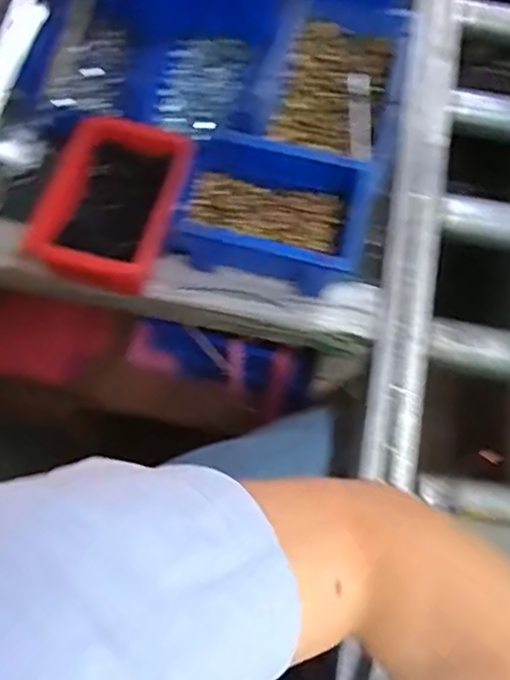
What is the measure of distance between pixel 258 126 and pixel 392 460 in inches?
12.35

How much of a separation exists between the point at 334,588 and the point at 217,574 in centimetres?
5.6

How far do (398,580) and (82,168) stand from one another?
1.393 ft

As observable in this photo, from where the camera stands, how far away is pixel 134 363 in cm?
80.6

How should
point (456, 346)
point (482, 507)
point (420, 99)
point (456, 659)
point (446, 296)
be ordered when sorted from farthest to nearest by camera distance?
point (446, 296) > point (420, 99) > point (456, 346) > point (482, 507) > point (456, 659)

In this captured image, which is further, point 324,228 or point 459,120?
point 459,120

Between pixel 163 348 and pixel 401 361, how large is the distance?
35.8 centimetres

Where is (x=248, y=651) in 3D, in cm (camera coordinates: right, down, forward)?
(-0.2, 9.8, 18.3)

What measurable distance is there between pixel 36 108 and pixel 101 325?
0.345 m

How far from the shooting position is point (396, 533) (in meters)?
0.229

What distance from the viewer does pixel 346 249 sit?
462 mm

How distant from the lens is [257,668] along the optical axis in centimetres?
18.8

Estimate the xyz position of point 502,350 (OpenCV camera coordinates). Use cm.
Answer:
(23.0, 1.0, 54.1)

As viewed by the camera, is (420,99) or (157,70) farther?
(420,99)

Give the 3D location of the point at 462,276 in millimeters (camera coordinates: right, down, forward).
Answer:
(364, -112, 1028)

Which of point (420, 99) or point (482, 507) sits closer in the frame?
point (482, 507)

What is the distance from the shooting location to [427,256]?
22.30 inches

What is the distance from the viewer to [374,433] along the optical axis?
0.501m

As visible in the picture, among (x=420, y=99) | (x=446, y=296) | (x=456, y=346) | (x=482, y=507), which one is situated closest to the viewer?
(x=482, y=507)

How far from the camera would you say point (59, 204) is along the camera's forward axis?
0.494m

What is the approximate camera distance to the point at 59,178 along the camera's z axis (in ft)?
1.606

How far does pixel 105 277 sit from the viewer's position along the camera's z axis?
1.609 ft

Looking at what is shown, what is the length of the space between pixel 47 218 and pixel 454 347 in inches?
14.69
